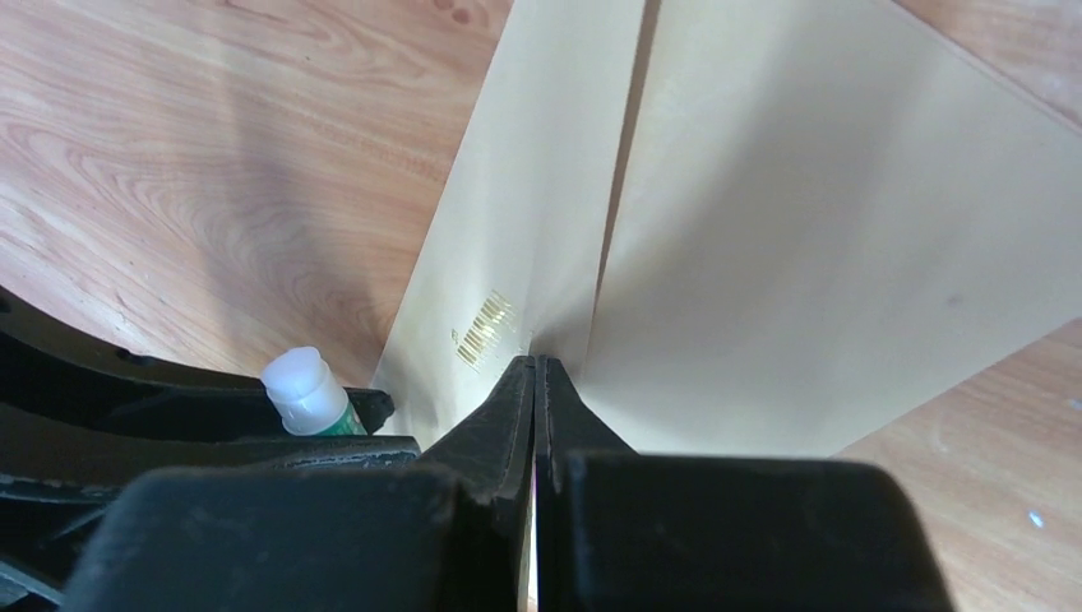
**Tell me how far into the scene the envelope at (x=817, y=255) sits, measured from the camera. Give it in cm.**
Roughly 10.4 cm

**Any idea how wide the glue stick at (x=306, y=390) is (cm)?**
Roughly 1.8 cm

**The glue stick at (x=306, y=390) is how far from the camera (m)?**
Roughly 0.151 m

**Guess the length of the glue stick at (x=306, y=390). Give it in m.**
Roughly 0.027 m

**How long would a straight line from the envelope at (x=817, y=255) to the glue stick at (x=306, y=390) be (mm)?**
Roughly 130 mm

